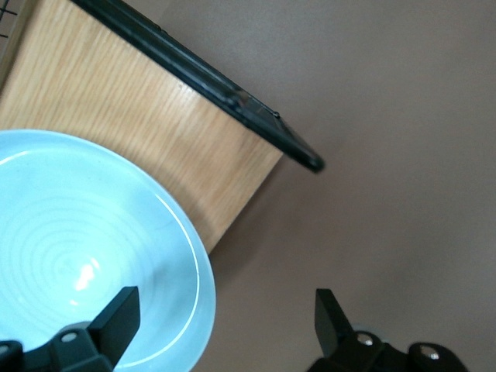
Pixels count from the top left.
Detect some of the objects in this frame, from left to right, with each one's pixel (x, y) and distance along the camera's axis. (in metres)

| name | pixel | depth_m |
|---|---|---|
| wooden board | [70, 74] | 0.157 |
| light blue plate | [80, 223] | 0.181 |

